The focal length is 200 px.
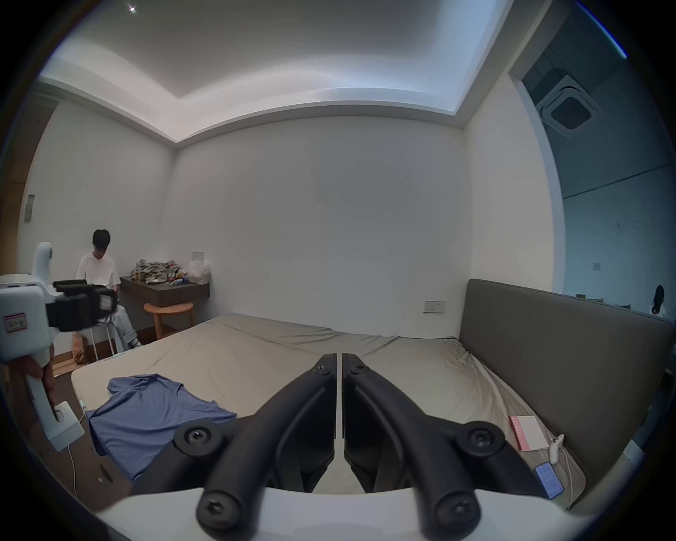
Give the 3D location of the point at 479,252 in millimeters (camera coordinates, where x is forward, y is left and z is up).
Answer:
(1261, -1059, 140)

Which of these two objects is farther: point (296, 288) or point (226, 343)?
point (296, 288)

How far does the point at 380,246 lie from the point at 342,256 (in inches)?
11.56

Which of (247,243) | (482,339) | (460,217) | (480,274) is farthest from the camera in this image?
(247,243)

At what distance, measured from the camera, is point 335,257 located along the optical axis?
4.980 feet

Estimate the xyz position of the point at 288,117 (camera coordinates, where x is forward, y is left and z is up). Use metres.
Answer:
(1.507, 0.473, 1.461)

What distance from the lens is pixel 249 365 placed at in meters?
0.874

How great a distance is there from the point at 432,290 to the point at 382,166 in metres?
1.060

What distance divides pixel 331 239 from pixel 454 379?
124.6 cm

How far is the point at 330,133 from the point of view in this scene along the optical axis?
4.869 feet

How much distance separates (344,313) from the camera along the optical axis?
60.08 inches

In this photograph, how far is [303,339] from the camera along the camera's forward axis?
1296mm

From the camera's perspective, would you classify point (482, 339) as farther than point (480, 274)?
No

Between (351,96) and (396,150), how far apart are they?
26.60 inches

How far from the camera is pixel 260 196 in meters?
1.589

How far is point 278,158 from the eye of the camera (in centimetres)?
155.6

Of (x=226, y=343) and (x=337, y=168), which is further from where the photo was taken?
(x=337, y=168)

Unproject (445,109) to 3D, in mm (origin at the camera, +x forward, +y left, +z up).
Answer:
(1208, -946, 1422)

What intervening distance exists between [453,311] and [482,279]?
1.160ft

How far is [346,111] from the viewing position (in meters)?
1.403

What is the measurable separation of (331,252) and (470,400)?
4.278 ft

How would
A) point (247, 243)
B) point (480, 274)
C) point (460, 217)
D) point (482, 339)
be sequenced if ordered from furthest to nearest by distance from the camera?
point (247, 243) → point (460, 217) → point (480, 274) → point (482, 339)

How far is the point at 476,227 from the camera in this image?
130.9cm
